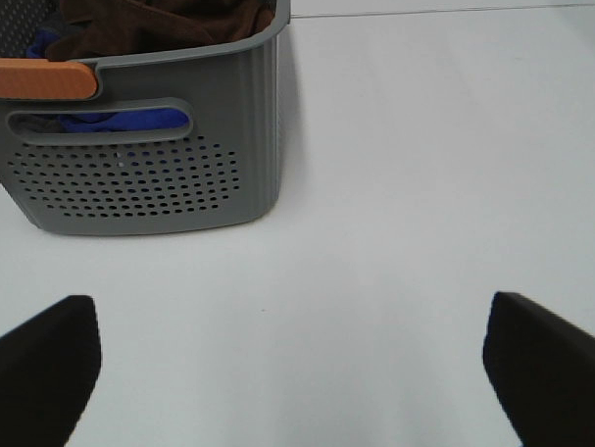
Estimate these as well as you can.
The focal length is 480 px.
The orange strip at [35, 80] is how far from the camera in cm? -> ~28.1 cm.
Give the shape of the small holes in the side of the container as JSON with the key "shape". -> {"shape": "oval"}
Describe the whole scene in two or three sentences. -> A grey plastic basket with perforated sides and an orange handle piece sits at the top left on a plain white surface. Dark brown and blue fabric can be seen inside it. The rest of the surface is bare, and two dark gripper fingers reach in from the lower left and right edges.
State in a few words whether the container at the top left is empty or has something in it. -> Has fabric in it
